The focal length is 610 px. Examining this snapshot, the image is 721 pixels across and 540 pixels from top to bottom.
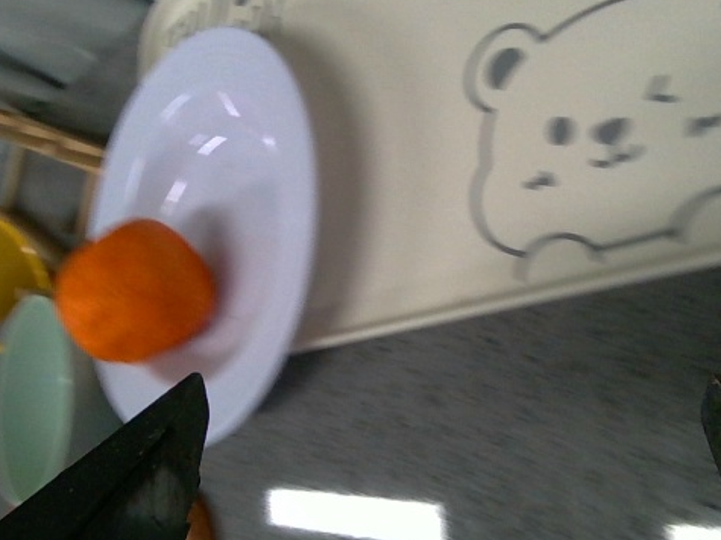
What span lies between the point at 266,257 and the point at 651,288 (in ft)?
0.639

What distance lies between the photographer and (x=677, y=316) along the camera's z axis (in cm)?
17.5

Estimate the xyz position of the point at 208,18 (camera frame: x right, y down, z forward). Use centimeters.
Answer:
(-9.9, -16.4, 39.5)

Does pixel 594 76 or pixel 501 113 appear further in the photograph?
pixel 501 113

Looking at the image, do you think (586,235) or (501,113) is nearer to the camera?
(586,235)

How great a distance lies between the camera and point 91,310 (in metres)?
0.290

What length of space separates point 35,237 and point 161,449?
448 mm

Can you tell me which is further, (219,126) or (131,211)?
(131,211)

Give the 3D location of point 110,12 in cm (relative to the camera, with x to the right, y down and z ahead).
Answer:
(-19.1, -19.6, 46.3)

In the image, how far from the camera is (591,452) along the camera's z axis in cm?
19.1

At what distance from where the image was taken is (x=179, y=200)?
38.4 centimetres

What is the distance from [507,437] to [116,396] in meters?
0.231

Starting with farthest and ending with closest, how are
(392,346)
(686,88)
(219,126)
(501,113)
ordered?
(219,126)
(392,346)
(501,113)
(686,88)

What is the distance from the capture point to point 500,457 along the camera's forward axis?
0.215 meters

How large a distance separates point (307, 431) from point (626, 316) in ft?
0.531

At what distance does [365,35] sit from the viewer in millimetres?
283

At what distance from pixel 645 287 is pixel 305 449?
0.175 m

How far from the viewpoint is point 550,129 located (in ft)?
0.680

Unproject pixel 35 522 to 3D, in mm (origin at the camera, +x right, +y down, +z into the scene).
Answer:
(-35, 27, 67)

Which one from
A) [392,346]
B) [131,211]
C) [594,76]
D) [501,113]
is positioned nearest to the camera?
[594,76]

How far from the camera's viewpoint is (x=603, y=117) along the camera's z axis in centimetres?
19.3

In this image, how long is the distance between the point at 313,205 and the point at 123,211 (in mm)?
184

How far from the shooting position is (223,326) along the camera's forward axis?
0.327m
